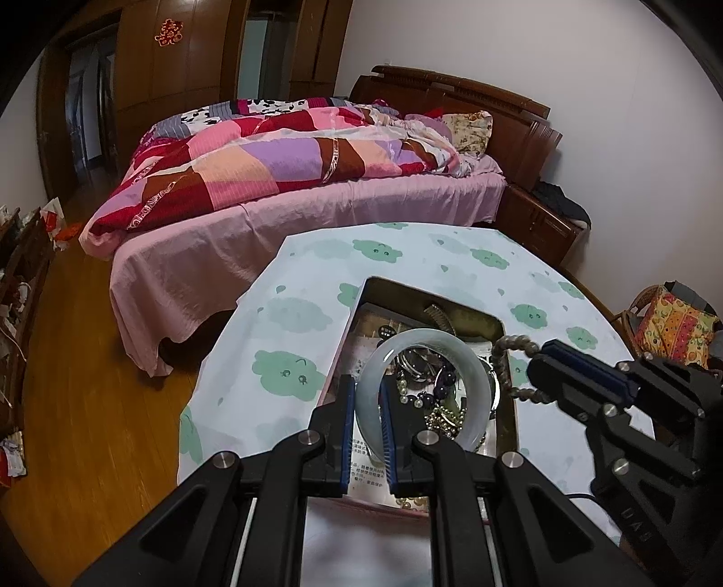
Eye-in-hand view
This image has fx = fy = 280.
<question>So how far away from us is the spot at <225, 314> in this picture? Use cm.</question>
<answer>94.3 cm</answer>
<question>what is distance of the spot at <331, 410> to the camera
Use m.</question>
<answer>0.093 m</answer>
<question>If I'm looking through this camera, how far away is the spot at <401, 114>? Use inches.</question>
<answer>71.3 in</answer>
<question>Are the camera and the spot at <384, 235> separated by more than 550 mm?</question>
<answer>nope</answer>
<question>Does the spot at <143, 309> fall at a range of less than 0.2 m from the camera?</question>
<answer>nope</answer>
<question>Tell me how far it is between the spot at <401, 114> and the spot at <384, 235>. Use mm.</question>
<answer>2057 mm</answer>
